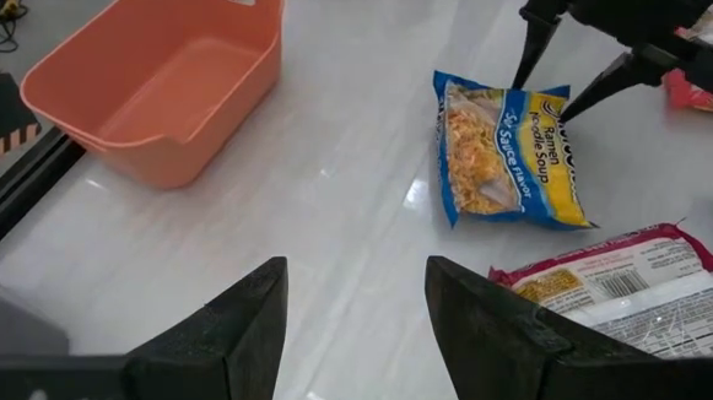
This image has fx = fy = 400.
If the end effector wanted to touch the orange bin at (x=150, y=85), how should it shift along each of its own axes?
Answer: 0.183 metres left, 0.038 metres up, 0.315 metres forward
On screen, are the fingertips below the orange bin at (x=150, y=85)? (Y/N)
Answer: Y
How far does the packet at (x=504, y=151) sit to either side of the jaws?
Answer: 0.125 metres right
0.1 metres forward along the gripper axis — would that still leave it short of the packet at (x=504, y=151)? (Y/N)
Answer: Y
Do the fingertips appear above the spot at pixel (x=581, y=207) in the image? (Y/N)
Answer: N
